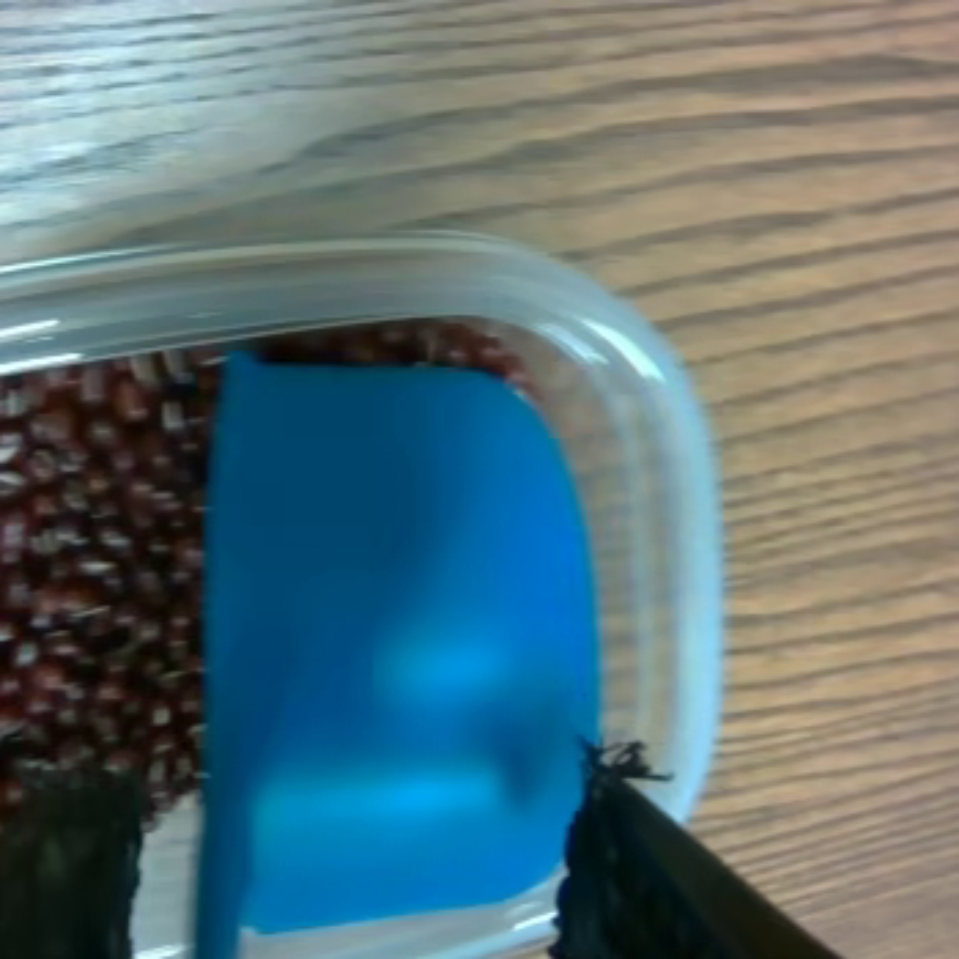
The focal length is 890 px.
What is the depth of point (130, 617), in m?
0.16
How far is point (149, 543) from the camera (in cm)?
15.9
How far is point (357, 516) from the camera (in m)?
0.13
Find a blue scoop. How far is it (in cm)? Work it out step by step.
Position in the image: (401, 628)
Opposite edges: (393, 917), (410, 372)
Apparent size = sqrt((410 - 393)^2 + (917 - 372)^2) = 545 px
Real size ≈ 8.0 cm
Distance = focal length * real size / apparent size = 890 * 8.0 / 545 = 13.1 cm
